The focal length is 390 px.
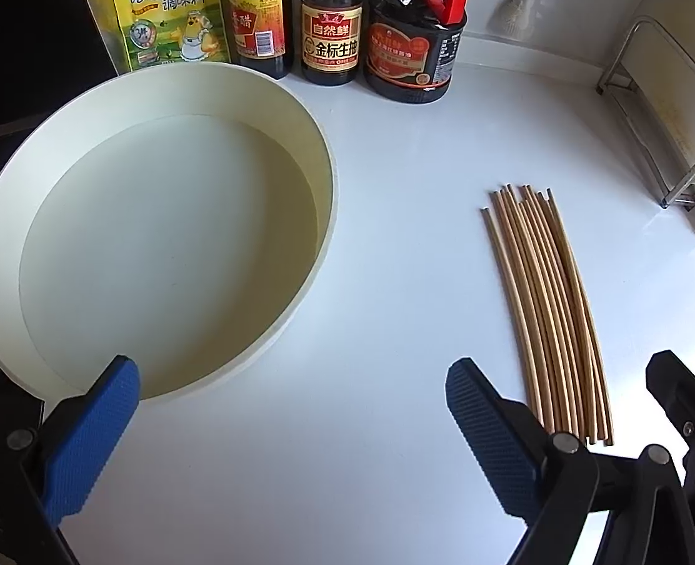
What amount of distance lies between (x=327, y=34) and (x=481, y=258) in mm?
254

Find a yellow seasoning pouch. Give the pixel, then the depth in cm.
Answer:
[169,8], 30.8 cm

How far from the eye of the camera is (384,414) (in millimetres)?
253

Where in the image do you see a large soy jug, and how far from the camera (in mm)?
[419, 20], 287 mm

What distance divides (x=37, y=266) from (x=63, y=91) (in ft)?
0.779

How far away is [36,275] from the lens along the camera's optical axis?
9.42 inches

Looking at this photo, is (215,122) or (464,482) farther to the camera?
(215,122)

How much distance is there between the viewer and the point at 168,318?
9.50 inches

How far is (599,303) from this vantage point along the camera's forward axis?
30.3cm

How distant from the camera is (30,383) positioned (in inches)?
6.33

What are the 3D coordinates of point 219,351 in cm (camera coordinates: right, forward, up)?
(-8.2, 23.6, -4.6)

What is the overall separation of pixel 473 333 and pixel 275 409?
155 mm

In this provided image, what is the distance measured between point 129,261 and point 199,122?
148mm

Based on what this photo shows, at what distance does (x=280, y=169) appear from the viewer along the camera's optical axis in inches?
11.70

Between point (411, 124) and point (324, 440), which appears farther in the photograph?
point (411, 124)

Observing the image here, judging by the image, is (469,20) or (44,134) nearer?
(44,134)

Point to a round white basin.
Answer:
(323, 183)

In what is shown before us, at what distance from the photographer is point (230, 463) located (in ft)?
0.750

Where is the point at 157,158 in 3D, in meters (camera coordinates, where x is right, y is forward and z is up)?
(-0.166, 0.294, 0.108)

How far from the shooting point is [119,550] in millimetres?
187
